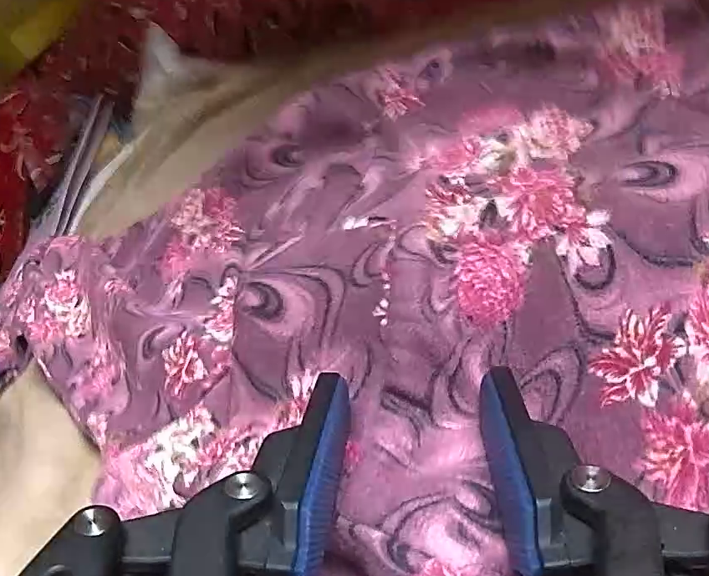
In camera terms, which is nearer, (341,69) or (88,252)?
(88,252)

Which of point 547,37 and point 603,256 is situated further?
point 547,37

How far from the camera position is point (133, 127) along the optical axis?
585 mm

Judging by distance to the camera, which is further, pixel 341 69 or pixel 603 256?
pixel 341 69

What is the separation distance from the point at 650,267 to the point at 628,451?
0.044 meters

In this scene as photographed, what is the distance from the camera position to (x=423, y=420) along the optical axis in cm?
11.4

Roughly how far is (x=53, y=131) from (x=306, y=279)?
783 millimetres

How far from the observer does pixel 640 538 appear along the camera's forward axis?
2.33 inches

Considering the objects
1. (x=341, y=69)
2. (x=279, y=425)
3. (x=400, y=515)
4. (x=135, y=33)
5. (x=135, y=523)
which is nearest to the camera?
(x=135, y=523)

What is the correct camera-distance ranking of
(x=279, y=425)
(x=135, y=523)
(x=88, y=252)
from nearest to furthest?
(x=135, y=523), (x=279, y=425), (x=88, y=252)

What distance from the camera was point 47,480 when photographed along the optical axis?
0.200 metres

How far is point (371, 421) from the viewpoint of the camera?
0.120 m

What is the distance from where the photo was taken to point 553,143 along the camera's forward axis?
0.468ft

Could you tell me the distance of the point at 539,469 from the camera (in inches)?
3.15

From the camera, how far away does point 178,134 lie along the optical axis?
1.337ft

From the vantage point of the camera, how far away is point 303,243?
182mm

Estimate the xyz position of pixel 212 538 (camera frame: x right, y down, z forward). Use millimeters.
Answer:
(-22, 37, 69)

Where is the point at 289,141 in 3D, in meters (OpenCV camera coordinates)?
(-0.030, -0.066, 0.227)

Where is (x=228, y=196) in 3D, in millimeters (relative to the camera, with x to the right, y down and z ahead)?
(-60, -43, 239)

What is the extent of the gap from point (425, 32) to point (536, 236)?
0.240m

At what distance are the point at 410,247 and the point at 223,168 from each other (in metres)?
0.138

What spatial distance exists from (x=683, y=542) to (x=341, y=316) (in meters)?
0.107

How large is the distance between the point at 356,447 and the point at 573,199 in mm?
84
